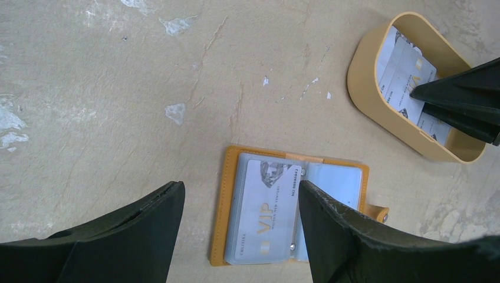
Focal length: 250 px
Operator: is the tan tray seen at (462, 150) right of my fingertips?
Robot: yes
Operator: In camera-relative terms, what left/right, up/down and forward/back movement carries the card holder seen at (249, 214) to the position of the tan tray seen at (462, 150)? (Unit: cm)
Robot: 25.6 cm to the right / 5.2 cm up / 8.9 cm forward
